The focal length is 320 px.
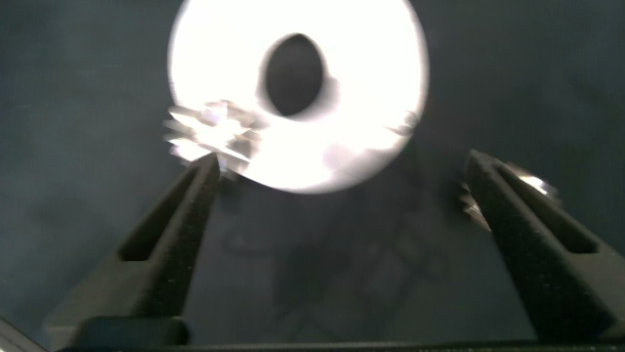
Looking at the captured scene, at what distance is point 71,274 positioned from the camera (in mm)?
222

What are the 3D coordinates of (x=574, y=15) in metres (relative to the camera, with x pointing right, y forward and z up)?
(0.146, 0.179, 0.091)

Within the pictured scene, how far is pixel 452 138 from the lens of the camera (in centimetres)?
19.6

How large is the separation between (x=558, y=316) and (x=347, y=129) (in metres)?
0.135

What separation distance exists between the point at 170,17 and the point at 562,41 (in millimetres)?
227

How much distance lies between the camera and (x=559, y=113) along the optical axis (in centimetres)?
19.1

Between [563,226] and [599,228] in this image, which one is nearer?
[563,226]

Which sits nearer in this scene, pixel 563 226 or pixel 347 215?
pixel 563 226

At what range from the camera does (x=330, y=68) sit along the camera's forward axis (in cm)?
18.7

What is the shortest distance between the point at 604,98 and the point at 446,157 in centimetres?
9.7

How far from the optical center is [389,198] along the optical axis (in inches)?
8.12

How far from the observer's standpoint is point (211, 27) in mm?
175

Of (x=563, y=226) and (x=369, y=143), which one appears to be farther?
(x=369, y=143)

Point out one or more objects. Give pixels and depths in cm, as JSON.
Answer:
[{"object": "tilted gear", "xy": [211, 132], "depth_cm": 16.1}, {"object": "disc", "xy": [371, 59], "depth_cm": 17.9}]

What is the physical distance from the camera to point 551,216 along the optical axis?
0.089 meters

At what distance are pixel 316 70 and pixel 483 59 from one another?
98mm

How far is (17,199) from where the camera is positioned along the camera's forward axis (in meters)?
0.209

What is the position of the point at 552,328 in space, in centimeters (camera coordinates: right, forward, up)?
(5.8, 7.8, -3.8)
